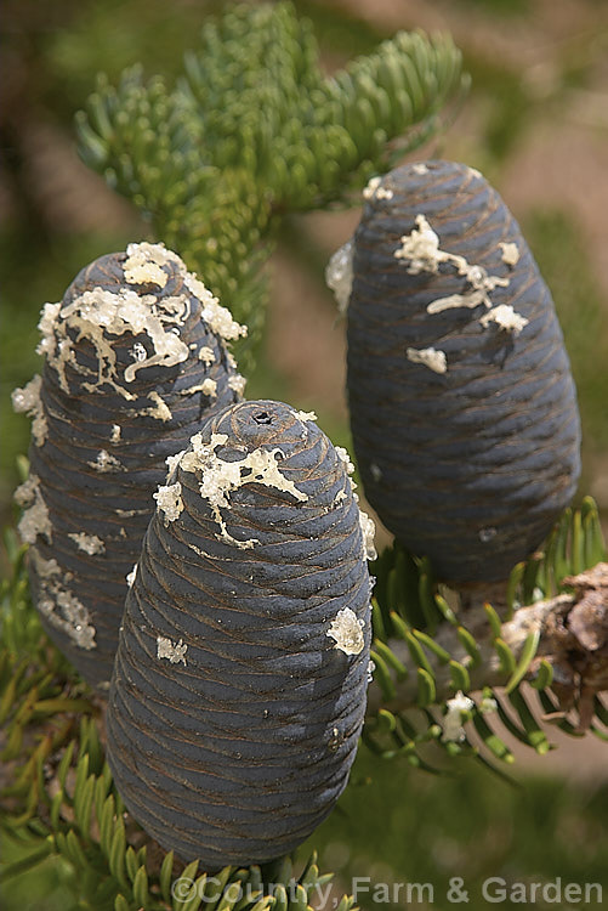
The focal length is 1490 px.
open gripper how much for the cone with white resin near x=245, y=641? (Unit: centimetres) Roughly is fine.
About 4 cm.
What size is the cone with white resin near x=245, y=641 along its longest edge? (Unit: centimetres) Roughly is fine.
About 8 cm.
